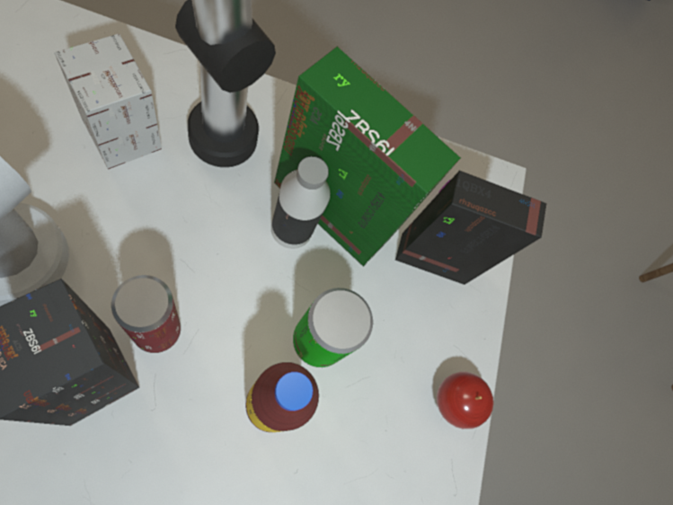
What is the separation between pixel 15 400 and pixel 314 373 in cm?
32.2

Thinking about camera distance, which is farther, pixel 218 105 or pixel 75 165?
pixel 75 165

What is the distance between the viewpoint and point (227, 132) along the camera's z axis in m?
0.640

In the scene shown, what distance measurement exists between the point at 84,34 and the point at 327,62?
399 mm

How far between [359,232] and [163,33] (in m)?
1.519

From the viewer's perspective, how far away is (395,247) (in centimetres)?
70.2

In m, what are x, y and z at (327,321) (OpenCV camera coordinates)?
(-0.009, 0.067, 0.524)

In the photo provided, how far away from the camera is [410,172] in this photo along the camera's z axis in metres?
0.479

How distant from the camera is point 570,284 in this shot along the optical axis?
1.831 meters

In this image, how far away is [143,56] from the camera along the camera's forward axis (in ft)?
2.343

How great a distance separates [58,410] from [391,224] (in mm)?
349

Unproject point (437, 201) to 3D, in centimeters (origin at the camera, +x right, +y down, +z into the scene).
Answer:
(11.0, -5.6, 58.6)

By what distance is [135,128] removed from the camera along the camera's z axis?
60.6 cm

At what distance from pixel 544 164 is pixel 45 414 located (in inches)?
74.42

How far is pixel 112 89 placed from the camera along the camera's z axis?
1.811ft

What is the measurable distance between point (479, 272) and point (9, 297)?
52.2 cm

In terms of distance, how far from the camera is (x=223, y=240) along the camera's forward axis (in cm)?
65.6

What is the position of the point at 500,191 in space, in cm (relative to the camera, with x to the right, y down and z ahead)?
(16.7, -6.2, 54.3)

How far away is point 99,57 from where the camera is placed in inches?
22.08
